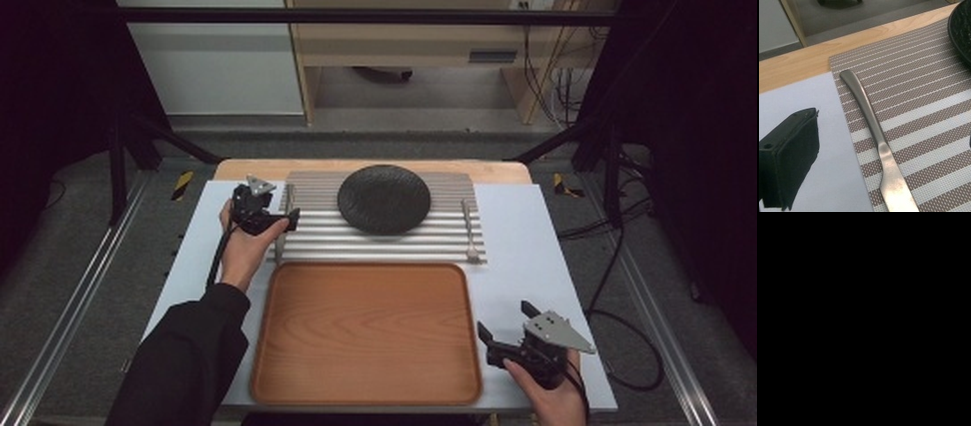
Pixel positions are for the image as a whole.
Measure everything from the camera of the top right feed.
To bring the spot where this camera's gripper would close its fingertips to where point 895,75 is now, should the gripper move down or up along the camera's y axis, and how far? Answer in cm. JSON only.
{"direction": "up", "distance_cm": 4.3}

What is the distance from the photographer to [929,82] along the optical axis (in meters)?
0.21

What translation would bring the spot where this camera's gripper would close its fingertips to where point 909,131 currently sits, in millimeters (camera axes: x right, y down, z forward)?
(26, 17, 63)

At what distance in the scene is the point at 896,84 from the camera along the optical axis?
0.698 feet

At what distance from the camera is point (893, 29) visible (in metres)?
0.31

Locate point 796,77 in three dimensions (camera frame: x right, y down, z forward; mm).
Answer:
(-95, -40, 272)

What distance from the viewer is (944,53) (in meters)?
0.23

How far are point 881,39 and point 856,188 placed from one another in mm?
221

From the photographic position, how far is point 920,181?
14.9 centimetres

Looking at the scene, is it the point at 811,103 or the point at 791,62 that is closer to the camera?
the point at 811,103

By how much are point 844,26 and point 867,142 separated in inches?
55.21

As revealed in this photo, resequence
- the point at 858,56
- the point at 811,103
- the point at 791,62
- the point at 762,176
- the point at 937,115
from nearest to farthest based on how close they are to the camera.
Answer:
the point at 762,176 → the point at 937,115 → the point at 811,103 → the point at 858,56 → the point at 791,62

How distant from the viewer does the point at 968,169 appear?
0.15 metres

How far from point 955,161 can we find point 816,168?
0.12 metres

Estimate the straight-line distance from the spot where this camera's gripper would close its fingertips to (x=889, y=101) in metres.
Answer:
0.09

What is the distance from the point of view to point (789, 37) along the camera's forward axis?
4.017 ft

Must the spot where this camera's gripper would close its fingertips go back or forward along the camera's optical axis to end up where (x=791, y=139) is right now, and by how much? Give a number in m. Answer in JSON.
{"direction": "back", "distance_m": 0.040}

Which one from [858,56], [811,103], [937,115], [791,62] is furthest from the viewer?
[791,62]

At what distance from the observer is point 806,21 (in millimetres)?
1541

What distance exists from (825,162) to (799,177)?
0.303 ft

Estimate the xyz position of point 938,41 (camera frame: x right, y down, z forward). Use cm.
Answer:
(9.7, -8.5, 24.6)

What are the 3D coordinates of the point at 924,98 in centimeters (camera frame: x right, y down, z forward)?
(6.2, -0.8, 19.5)

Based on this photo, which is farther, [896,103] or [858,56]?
[858,56]

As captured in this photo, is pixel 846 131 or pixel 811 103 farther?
pixel 811 103

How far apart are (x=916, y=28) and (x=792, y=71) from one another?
7.85 inches

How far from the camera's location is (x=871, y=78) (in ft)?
0.74

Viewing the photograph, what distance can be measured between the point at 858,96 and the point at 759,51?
1238mm
